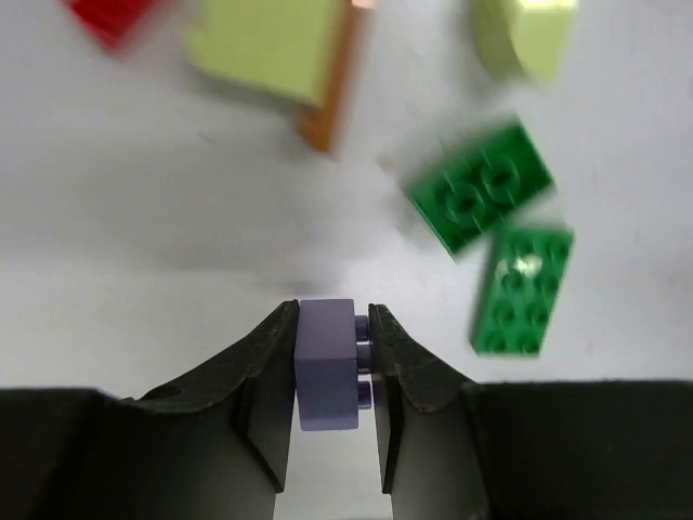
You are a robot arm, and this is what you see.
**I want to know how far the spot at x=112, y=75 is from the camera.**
About 15.5 cm

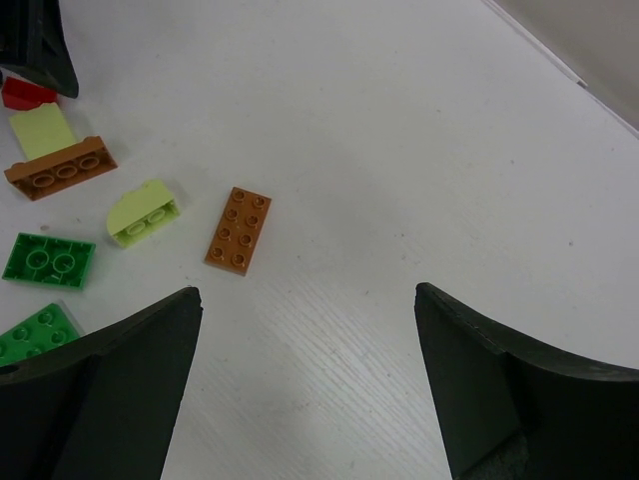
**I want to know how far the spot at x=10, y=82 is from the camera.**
About 29.1 cm

